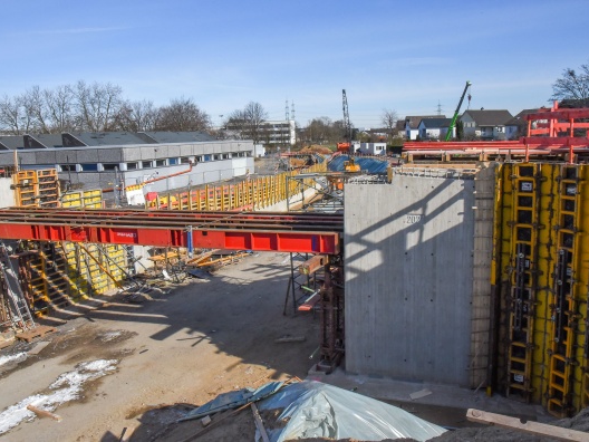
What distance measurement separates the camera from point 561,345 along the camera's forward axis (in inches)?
419

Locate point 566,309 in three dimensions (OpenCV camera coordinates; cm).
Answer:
(516, 169, 1045)

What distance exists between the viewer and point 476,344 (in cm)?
1187

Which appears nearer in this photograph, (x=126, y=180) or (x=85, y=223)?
(x=85, y=223)

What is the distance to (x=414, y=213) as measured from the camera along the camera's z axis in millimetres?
11905

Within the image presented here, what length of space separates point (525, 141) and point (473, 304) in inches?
141

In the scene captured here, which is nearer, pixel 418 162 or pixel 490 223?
pixel 490 223

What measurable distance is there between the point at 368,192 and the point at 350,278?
205cm

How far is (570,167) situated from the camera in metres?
10.3

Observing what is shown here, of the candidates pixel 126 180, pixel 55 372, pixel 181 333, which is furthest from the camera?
pixel 126 180

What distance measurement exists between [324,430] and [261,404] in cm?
154

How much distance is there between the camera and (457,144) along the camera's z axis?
64.4 ft

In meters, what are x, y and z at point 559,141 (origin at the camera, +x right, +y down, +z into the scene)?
(4.92, -1.48, 10.23)

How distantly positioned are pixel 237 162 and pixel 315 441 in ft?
164

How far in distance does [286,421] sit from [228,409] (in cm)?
189

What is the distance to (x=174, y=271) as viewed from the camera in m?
23.1

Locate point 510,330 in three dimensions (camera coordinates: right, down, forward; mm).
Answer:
(4553, 2321, 11586)

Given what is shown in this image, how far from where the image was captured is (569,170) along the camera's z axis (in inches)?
407

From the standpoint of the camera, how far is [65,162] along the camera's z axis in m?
39.0

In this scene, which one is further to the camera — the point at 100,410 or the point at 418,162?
the point at 418,162

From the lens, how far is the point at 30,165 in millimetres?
40763

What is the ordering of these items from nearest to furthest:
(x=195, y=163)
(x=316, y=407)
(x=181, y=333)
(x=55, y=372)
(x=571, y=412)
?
(x=316, y=407) < (x=571, y=412) < (x=55, y=372) < (x=181, y=333) < (x=195, y=163)

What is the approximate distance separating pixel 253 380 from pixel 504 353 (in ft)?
19.0
